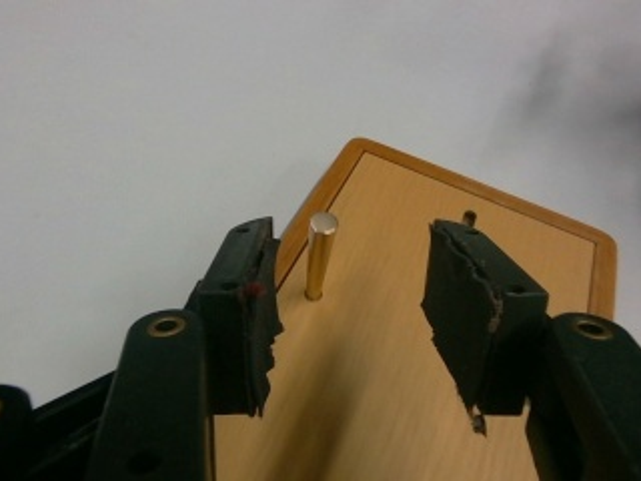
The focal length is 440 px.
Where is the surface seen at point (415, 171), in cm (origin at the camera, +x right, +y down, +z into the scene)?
(4.2, -3.1, 19.3)

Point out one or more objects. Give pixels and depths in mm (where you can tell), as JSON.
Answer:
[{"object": "upright brass pin", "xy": [323, 259], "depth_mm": 137}, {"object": "board", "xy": [491, 229]}]

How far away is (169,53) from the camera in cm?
26.6

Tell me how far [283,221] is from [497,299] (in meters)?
0.14

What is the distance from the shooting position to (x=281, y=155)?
22.3cm

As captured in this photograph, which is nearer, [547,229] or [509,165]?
[547,229]

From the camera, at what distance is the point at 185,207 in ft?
0.65

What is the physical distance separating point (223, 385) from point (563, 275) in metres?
0.14

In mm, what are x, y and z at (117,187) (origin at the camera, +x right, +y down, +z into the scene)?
(-95, -25, 202)

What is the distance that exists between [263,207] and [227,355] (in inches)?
5.13

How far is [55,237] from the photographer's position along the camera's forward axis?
18.3 cm

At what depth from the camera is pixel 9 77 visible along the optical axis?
0.24 meters

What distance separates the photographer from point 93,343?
15.8 centimetres

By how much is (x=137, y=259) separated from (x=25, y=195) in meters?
0.07

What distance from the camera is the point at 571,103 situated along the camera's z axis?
0.27 meters

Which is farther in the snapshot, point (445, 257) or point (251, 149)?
point (251, 149)

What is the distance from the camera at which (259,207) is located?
0.20 m

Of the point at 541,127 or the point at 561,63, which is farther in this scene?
the point at 561,63
